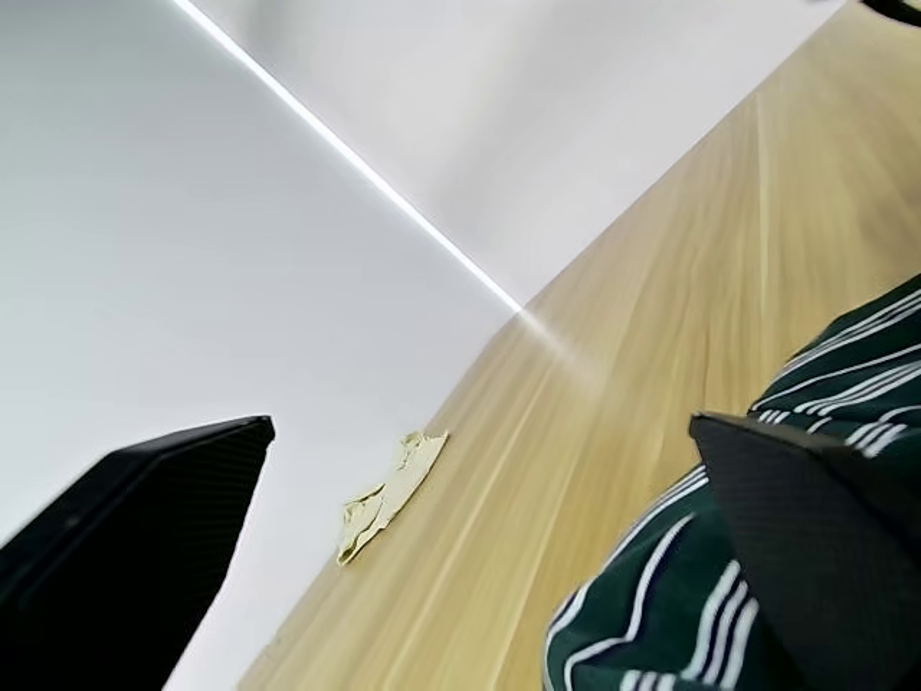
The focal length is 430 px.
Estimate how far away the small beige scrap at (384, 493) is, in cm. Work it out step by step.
Physical span ≈ 21.1 cm
Opposite edges: (340, 545), (433, 437)
Span in the image = √((433 - 340)² + (545 - 437)²) = 143 px
Depth = focal length · physical span / span in the image = 430 · 21.1 / 143 = 63.4 cm
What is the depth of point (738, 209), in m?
0.383
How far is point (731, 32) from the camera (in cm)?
58.4
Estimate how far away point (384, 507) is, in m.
0.639
